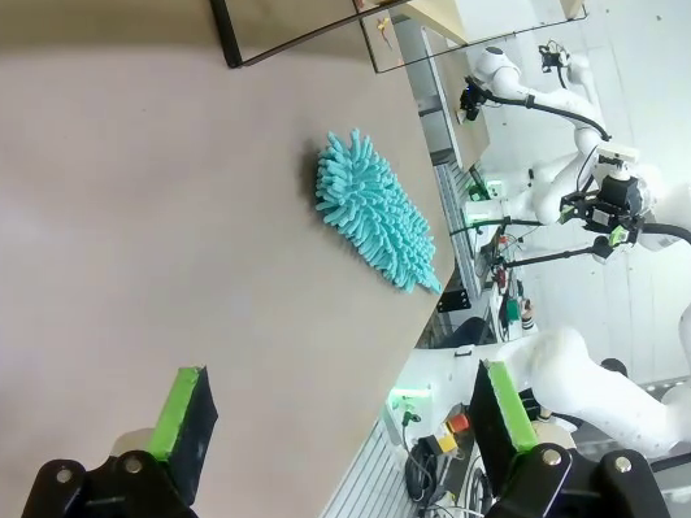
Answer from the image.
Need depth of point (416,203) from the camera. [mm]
817

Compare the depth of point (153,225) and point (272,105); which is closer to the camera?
point (153,225)

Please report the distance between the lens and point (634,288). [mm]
2623

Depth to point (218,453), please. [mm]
311

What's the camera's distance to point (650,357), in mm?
2708

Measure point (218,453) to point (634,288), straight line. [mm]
3018

